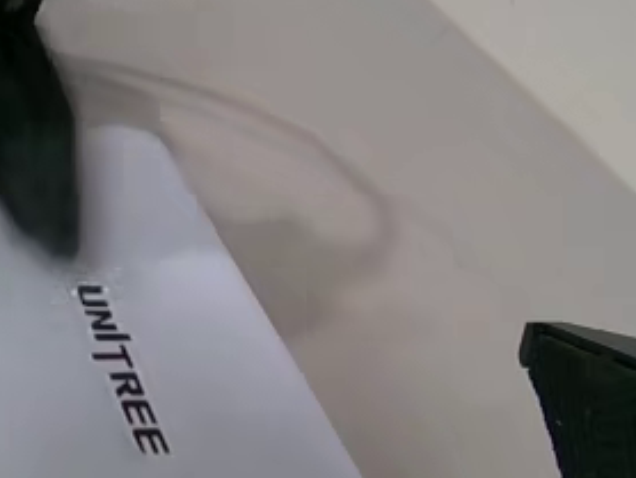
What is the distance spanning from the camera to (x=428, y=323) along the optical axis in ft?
0.918

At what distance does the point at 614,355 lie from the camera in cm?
9.3

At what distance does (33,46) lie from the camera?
23.9 centimetres

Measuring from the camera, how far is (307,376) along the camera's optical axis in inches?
9.83

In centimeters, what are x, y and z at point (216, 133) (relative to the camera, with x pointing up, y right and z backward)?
(3.9, -3.9, -34.3)

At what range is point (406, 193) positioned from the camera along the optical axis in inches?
13.29

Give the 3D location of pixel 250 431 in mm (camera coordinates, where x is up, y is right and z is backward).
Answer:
(-46, -16, -212)

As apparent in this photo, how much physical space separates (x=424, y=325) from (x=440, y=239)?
0.159 ft

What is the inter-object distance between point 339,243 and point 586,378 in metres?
0.208

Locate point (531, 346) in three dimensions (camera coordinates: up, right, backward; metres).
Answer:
(-0.012, 0.024, -0.108)

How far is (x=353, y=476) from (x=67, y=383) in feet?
0.231

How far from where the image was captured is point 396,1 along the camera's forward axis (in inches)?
18.65

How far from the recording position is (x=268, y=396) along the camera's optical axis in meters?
0.220

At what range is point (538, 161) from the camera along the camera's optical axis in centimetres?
37.9

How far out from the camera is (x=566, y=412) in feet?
0.326
